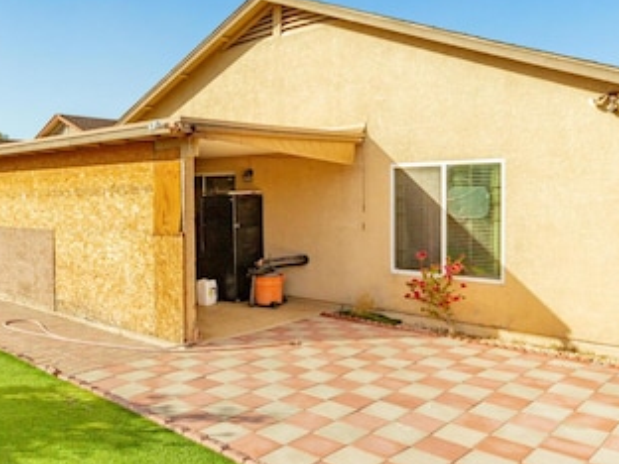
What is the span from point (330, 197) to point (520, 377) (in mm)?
4621

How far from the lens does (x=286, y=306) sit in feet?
35.9

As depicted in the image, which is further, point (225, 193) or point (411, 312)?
point (225, 193)

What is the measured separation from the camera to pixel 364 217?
10148mm

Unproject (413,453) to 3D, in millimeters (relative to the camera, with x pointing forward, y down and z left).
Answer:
(4985, 1852, -832)

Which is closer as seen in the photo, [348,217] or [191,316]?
[191,316]

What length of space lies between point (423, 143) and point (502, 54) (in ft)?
5.78

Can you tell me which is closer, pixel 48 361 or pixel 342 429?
pixel 342 429

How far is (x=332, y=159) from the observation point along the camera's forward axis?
963 centimetres

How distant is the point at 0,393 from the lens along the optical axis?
5.84 m

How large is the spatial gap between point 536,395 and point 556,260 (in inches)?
98.1

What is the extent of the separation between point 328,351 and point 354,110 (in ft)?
14.6

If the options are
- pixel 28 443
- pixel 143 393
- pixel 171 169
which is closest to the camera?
pixel 28 443

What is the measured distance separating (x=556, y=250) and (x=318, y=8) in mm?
5688

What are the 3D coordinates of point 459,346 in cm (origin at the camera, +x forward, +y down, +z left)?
(856, 162, -208)

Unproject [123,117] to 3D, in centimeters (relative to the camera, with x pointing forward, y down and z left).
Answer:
(1406, -303, 494)

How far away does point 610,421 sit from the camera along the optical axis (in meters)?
6.01

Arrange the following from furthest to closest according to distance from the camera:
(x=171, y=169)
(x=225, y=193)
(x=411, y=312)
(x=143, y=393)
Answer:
(x=225, y=193) → (x=411, y=312) → (x=171, y=169) → (x=143, y=393)

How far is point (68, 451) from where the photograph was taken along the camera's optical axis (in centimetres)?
457

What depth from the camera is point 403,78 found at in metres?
9.51

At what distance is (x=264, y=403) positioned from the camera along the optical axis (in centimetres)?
591

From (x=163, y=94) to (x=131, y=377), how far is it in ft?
28.3

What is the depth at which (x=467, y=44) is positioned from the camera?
8.55 meters
